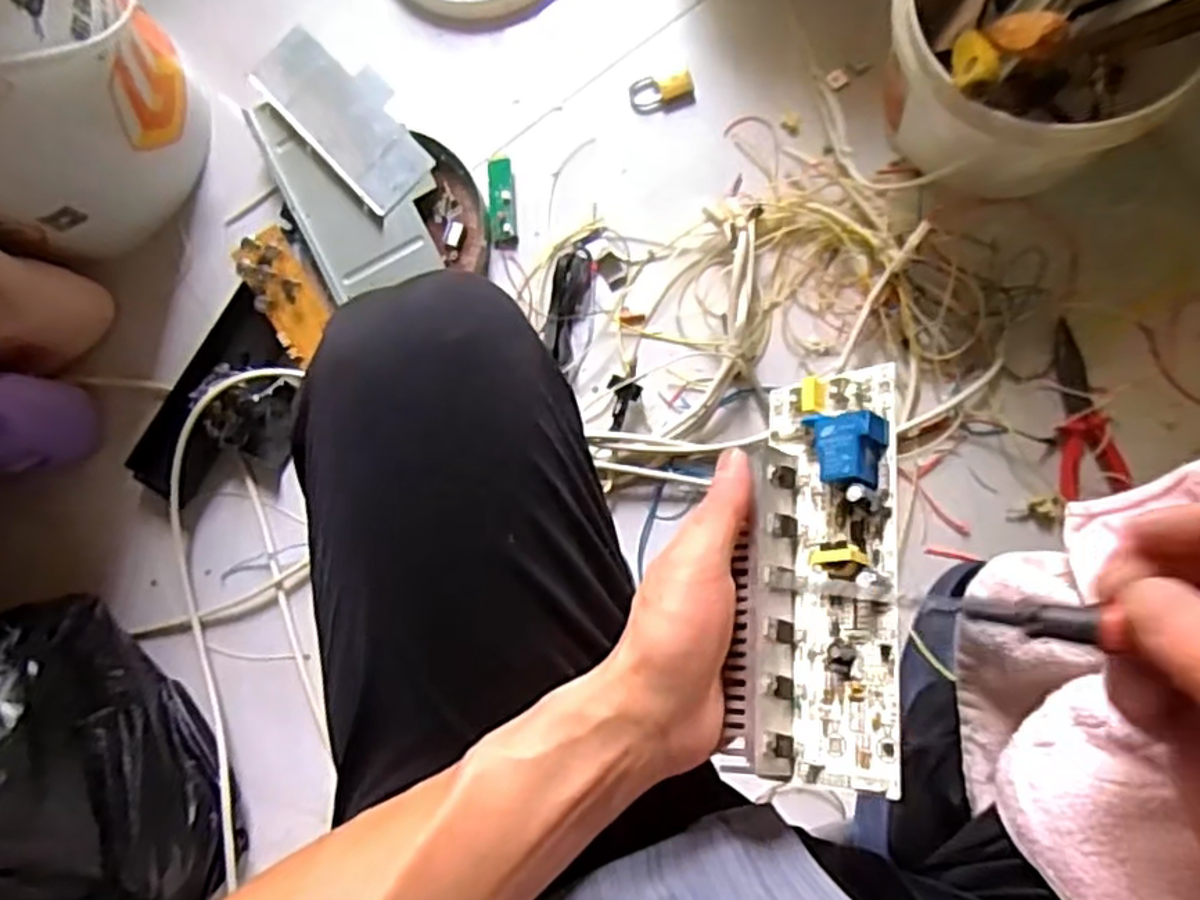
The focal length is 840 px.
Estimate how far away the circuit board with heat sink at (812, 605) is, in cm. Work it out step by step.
Edges: (812, 377), (812, 785)
Physical span ≈ 18.8 cm
Span in the image = 785 − 377 = 408 px
Depth = focal length × physical span / span in the image = 840 × 18.8 / 408 = 38.7 cm
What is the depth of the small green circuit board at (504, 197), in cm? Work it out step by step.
Edges: (499, 156), (504, 249)
Physical span ≈ 8.8 cm
Span in the image = √((504 − 499)² + (249 − 156)²) = 93 px
Depth = focal length × physical span / span in the image = 840 × 8.8 / 93 = 79.5 cm
